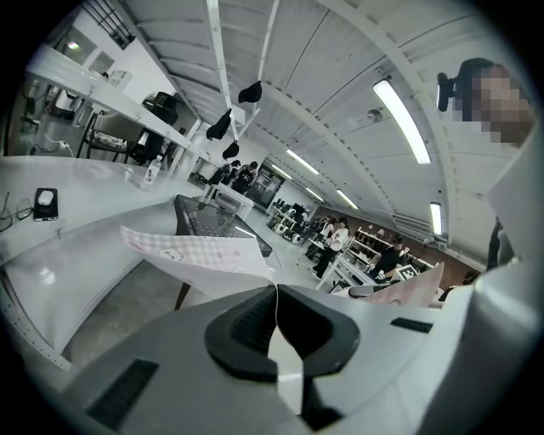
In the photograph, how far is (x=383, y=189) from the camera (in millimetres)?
2338

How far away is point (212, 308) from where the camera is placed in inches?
2.57

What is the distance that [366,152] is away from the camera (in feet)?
6.037

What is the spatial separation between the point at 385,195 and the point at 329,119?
223.4cm

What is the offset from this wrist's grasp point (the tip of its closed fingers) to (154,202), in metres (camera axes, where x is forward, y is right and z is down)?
(0.533, -0.766, -0.162)

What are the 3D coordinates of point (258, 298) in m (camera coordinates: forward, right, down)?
(0.082, -0.010, 0.056)

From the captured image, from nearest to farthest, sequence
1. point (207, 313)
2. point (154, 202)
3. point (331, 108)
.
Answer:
point (207, 313) → point (154, 202) → point (331, 108)

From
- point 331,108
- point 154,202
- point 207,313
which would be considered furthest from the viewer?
point 331,108

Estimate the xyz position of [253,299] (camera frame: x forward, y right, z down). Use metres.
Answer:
(0.080, -0.014, 0.055)

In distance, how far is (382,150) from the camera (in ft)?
5.297

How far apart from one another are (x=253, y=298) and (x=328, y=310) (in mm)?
50

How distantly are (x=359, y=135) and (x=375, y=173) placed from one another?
0.937 metres

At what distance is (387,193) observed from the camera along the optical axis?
2.379m

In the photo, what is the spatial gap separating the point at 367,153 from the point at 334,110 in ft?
3.149

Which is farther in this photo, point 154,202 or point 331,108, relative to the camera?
point 331,108

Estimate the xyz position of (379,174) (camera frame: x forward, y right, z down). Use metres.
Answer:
(2.089, 2.145, -0.913)

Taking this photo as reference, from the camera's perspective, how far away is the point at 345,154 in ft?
6.867

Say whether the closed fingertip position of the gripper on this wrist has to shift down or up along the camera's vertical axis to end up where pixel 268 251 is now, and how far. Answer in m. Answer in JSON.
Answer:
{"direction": "down", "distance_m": 0.184}

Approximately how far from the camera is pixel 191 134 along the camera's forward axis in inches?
53.09

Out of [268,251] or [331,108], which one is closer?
[268,251]

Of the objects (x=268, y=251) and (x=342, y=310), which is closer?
(x=342, y=310)

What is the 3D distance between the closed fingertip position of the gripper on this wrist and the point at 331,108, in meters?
2.337

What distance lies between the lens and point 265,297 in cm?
8.7

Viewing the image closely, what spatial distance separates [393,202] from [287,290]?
3.853m

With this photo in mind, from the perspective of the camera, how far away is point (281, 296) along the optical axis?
0.094 metres

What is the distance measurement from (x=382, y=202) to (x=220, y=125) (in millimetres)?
3757

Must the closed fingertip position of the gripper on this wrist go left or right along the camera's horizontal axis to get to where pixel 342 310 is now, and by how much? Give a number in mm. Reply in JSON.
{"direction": "right", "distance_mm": 35}
